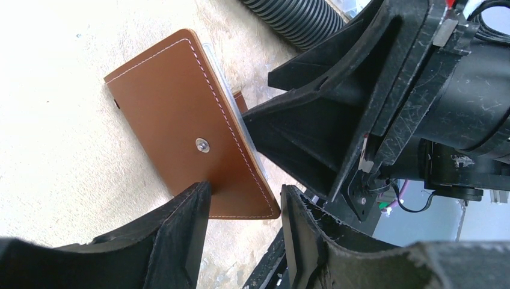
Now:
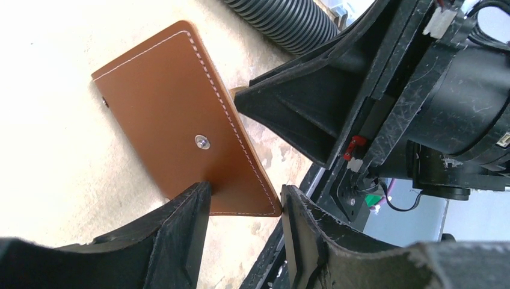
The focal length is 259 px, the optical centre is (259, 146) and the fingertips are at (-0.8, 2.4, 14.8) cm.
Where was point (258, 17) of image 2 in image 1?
[275, 17]
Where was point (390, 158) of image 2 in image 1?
[401, 158]
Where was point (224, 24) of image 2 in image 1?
[243, 24]
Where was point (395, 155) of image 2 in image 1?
[406, 155]
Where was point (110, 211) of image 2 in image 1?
[117, 206]
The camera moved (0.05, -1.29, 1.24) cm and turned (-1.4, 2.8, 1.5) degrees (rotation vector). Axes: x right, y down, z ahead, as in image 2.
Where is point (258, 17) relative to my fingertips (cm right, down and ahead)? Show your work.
Match in image 1: (275, 17)
Lens distortion: small
Corrected for the turn = (275, 17) rotated by (1.4, -2.8, -1.5) degrees = (259, 9)
Shift in y = 9 - 17 = -8 px, too small to triangulate
Estimated depth ≈ 20.2 cm
Right of the camera ≈ 0.0 cm
Down from the camera ≈ -10.2 cm
From the fingertips = (right, down, depth) - fingertips = (0.0, -10.2, 20.2) - (-0.8, 2.4, 14.8) = (0.8, -12.6, 5.4) cm
Between the fingers? no
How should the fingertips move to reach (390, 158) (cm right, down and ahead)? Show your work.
Match in image 1: (401, 158)
Lens distortion: small
Corrected for the turn = (401, 158) rotated by (1.4, -2.8, -1.5) degrees = (385, 148)
Shift in y = 148 - 158 = -10 px
Pixels from centre = 148 - 146 = 2 px
Depth = (focal length * move down - pixels from centre * move ahead) / shift = (259 * (-1.29) - 2 * 1.24) / (-10) = (-334.11 - 2.48) / (-10) = -336.59 / (-10) = 33.7 cm
Right of the camera ≈ 17.3 cm
Down from the camera ≈ 1.5 cm
From the fingertips = (right, down, depth) - fingertips = (17.3, 1.5, 33.7) - (-0.8, 2.4, 14.8) = (18.1, -0.9, 18.9) cm
Between the fingers? no
